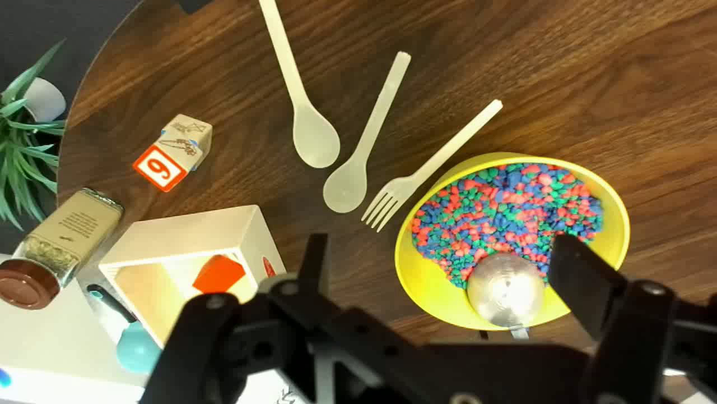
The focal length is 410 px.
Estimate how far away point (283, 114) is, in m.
0.33
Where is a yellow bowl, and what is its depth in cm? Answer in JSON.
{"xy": [425, 280], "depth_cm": 37.1}
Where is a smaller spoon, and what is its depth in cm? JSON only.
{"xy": [365, 143], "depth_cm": 33.5}
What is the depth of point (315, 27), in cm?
29.5
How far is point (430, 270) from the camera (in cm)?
37.9
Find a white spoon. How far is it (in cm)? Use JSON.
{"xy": [297, 90], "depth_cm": 31.8}
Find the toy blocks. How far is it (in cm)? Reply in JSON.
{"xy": [184, 140], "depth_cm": 31.1}
